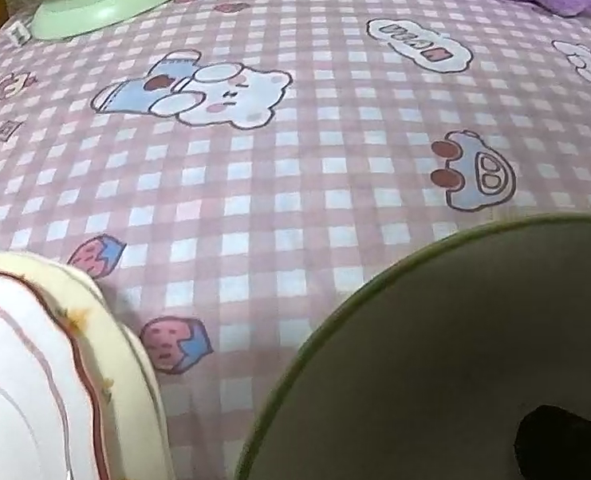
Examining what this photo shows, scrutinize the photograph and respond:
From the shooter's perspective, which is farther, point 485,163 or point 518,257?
point 485,163

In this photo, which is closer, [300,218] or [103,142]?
[300,218]

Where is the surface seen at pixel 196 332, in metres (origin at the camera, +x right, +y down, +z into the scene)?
(-0.040, 0.035, 0.191)

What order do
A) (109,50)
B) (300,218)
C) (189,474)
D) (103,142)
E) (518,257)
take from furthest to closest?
(109,50), (103,142), (300,218), (189,474), (518,257)

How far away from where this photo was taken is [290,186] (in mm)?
243

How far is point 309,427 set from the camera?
7.7 centimetres

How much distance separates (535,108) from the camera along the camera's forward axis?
29.7cm

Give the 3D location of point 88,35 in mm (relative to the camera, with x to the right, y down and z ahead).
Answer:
(-194, -194, 394)

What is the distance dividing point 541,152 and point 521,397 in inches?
8.23

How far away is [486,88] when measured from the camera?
310 mm

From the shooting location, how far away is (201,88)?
0.309 metres

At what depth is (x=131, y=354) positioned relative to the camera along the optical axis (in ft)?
0.465

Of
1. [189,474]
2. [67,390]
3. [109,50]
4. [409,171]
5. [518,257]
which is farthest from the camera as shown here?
[109,50]

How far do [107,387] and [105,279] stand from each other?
0.090 m

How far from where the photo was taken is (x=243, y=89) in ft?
1.003

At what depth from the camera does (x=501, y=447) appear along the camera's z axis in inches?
3.90

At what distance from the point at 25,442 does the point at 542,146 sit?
0.975ft

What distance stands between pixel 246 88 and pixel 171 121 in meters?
0.052

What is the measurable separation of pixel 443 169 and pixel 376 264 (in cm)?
7.6

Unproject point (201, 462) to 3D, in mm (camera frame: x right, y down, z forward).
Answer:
(-36, 74, 157)

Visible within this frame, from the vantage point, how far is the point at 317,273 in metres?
0.208

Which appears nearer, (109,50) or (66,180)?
(66,180)

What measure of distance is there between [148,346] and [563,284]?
0.155 meters
